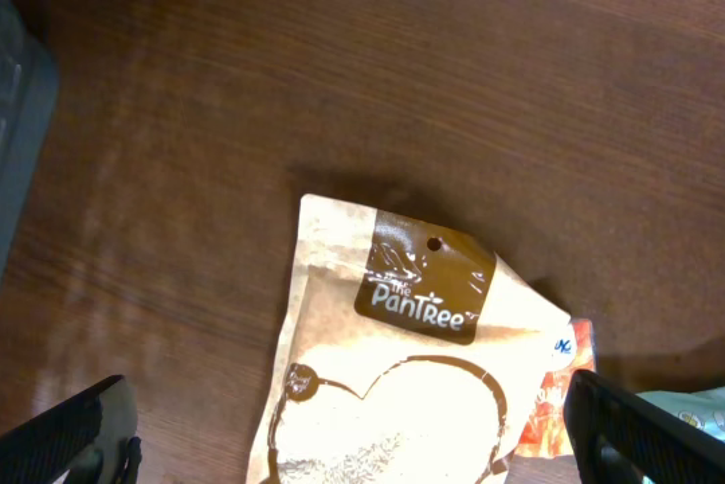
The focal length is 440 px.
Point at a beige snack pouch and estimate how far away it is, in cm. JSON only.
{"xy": [419, 334], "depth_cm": 24.5}
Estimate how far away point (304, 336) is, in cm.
26.0
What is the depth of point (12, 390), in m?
0.275
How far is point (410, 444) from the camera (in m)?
0.254
